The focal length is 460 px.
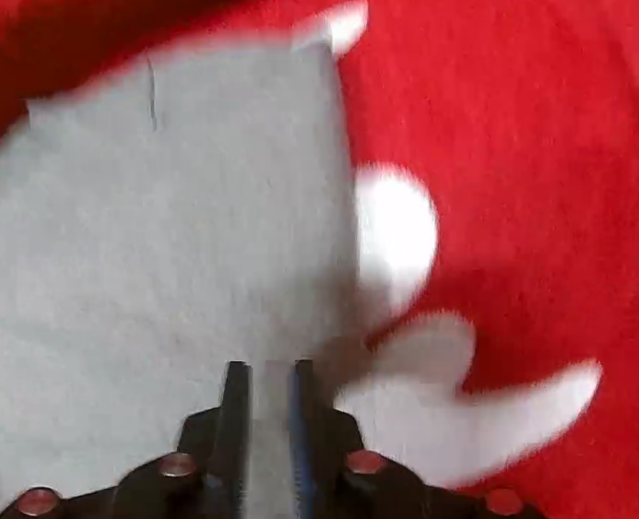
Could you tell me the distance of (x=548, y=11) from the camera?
0.186 metres

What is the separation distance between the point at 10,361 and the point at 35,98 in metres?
0.178

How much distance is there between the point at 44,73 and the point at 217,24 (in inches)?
4.57

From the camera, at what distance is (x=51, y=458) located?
0.213 metres

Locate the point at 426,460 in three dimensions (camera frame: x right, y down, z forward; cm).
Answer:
(4.7, 8.4, 17.6)

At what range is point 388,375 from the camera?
18.9 cm

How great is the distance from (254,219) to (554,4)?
0.630ft

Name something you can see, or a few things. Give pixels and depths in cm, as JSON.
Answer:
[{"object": "sweater", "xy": [145, 238], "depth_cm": 22.7}]

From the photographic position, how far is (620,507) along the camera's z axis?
147 millimetres

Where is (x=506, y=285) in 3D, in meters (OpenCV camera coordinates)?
(0.079, 0.011, 0.182)

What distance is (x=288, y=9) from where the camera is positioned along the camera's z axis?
0.226 metres

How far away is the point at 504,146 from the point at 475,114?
0.020m

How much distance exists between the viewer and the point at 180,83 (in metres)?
0.235

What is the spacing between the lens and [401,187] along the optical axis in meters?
0.202

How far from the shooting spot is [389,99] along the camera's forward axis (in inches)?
8.22
